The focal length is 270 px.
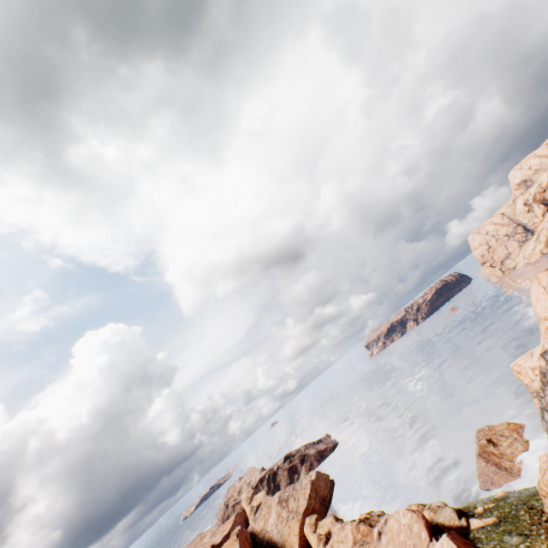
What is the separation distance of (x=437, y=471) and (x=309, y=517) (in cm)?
3071

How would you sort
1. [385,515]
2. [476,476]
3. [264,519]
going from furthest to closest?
[264,519] > [476,476] > [385,515]

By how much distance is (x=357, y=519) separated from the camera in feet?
135

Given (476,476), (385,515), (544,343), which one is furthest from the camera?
(476,476)

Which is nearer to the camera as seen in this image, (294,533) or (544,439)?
(544,439)

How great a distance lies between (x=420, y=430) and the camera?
7162 centimetres

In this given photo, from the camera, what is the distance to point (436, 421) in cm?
6975

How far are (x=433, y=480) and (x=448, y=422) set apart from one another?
17.9 metres

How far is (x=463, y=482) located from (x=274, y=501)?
55.4 m

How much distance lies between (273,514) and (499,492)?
60229mm

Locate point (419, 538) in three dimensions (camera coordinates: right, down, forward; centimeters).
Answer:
(1847, 3341, 3466)

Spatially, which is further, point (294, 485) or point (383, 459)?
point (294, 485)

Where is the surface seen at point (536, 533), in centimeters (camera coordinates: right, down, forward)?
(2746, 2710, 2867)

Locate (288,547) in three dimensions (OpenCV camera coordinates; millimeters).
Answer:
(3336, 60905, 61000)

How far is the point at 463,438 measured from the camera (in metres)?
56.3

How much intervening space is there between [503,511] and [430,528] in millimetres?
9446

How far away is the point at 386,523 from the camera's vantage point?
37.9 m

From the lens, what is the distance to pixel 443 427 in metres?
64.9

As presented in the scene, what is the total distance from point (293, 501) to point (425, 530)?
4986cm

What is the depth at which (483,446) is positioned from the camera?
156 feet

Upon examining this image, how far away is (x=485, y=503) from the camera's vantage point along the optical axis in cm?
3947

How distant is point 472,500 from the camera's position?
139 ft

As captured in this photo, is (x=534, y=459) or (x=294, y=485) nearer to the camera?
(x=534, y=459)
